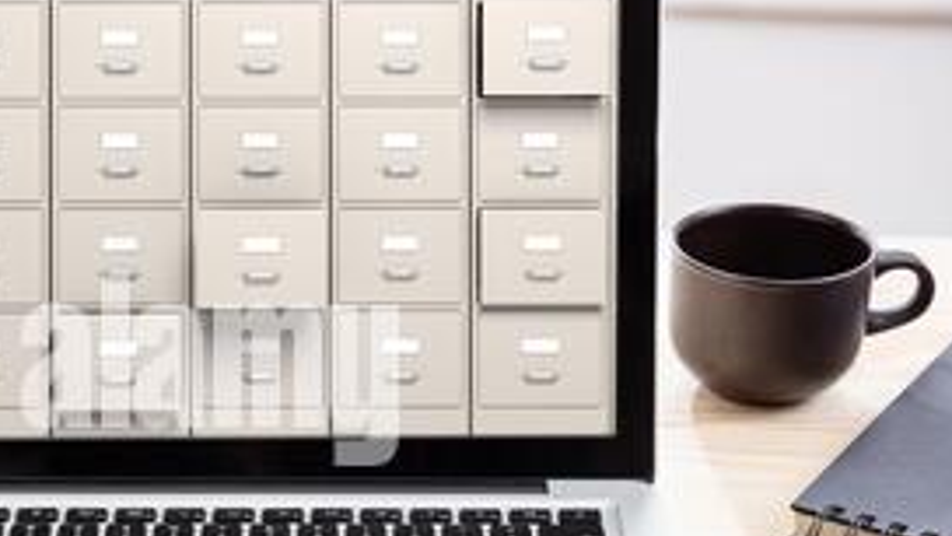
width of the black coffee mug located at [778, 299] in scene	8 centimeters.
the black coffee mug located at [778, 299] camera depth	143 centimeters.
